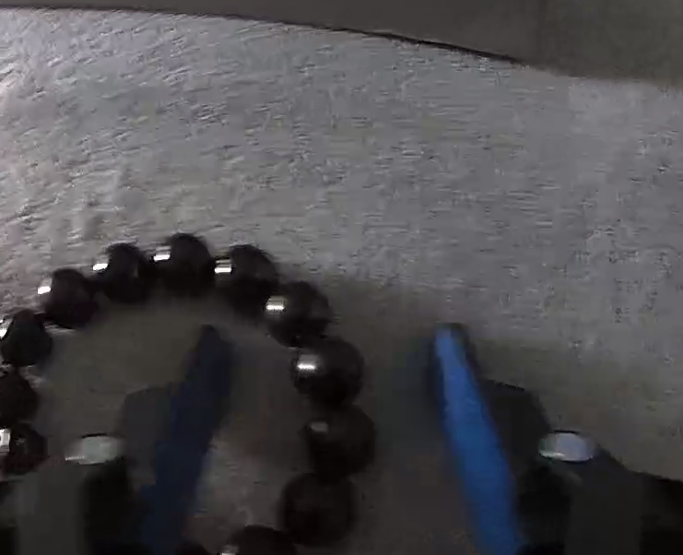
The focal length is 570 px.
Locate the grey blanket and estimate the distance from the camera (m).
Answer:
(655, 199), 0.142 m

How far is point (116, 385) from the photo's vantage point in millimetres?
116

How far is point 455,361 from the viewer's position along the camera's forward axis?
105 mm

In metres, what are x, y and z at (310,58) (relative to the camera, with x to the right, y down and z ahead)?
(-0.010, -0.067, 0.166)

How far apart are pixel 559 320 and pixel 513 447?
0.174ft

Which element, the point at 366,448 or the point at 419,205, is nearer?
the point at 366,448

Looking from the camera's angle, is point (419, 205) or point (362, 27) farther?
point (362, 27)

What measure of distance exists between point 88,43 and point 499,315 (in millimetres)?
159

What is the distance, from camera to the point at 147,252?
0.433 feet

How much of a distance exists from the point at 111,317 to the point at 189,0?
11.3 centimetres

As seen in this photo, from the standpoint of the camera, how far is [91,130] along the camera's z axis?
15.1 centimetres

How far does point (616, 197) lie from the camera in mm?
142

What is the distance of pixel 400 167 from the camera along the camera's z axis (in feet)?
0.478

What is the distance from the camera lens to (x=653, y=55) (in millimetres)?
174

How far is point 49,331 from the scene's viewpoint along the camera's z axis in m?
0.119

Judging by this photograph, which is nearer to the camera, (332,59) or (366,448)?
(366,448)

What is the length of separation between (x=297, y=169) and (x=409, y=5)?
6.5cm

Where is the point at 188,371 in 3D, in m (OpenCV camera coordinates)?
(-0.026, 0.017, 0.096)
